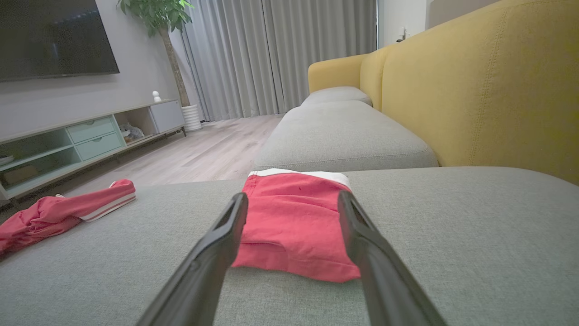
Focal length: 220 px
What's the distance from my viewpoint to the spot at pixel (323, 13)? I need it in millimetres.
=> 3051
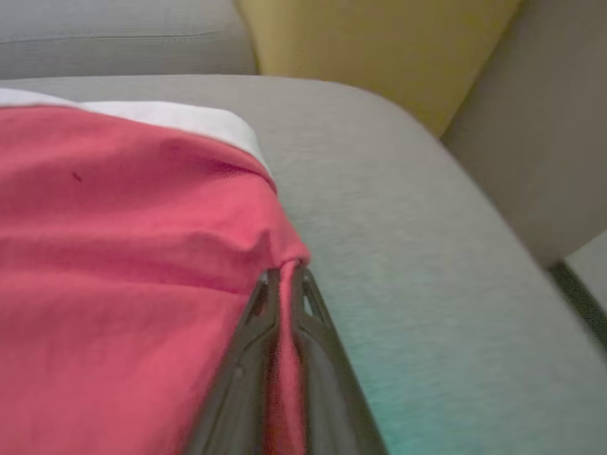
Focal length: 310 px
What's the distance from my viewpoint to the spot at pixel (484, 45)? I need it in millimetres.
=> 426
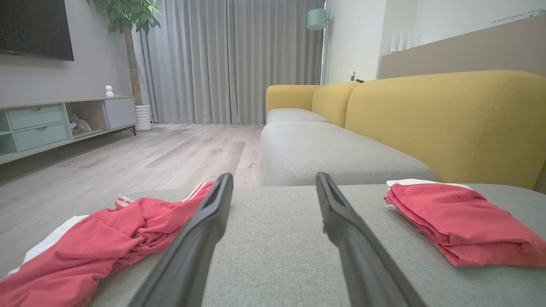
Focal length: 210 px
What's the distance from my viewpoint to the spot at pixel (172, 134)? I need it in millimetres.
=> 2722
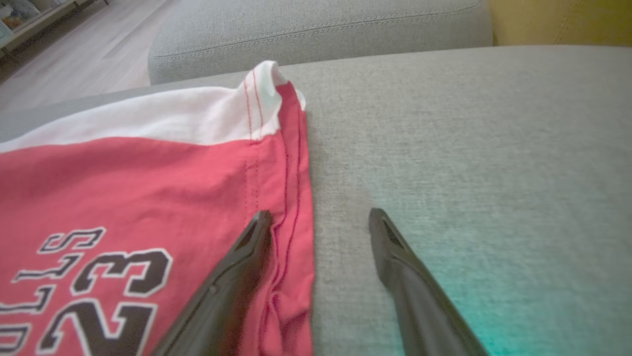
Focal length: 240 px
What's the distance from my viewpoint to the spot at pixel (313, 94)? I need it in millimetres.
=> 160
